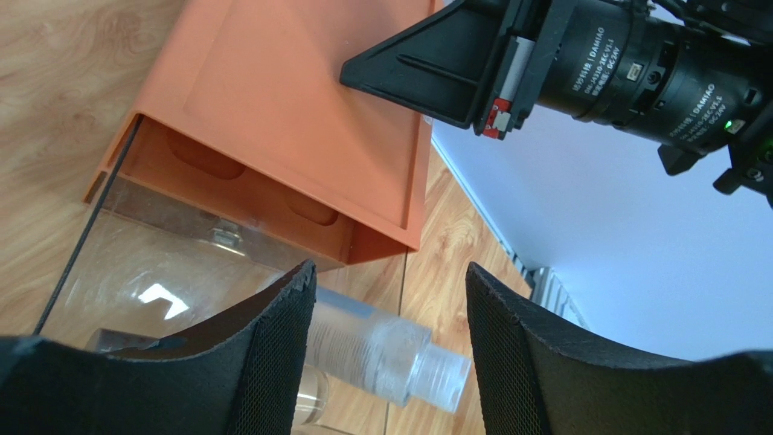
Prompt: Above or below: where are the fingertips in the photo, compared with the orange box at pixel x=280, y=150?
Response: Below.

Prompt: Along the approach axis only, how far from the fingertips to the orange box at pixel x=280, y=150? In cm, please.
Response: 6.8 cm.

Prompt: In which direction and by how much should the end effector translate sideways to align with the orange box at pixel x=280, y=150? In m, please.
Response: Left by 0.055 m.

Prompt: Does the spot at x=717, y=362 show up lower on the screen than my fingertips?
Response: Yes.

